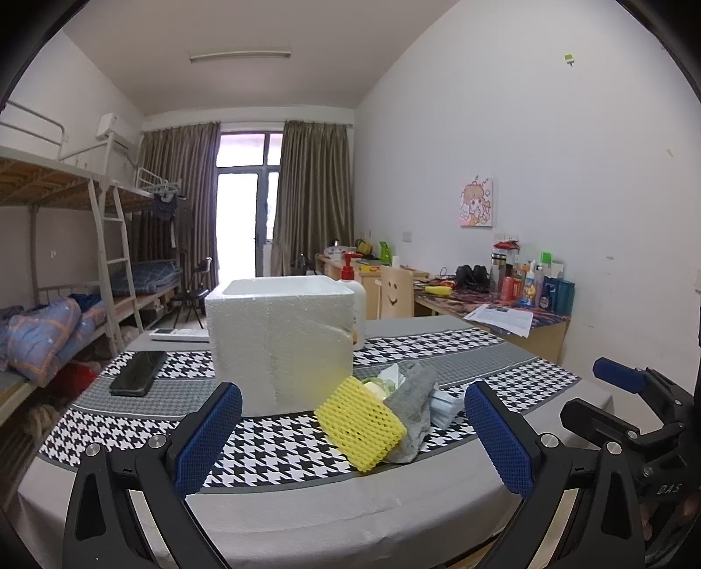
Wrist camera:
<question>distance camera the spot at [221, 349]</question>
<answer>0.28 m</answer>
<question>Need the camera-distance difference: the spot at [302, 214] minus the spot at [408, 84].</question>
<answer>1.63 m</answer>
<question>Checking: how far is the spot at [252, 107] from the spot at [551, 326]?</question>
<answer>4.37 m</answer>
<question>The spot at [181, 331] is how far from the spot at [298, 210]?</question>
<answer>3.31 m</answer>
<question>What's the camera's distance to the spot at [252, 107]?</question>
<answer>3.01 m</answer>
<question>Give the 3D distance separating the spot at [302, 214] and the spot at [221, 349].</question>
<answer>3.59 m</answer>
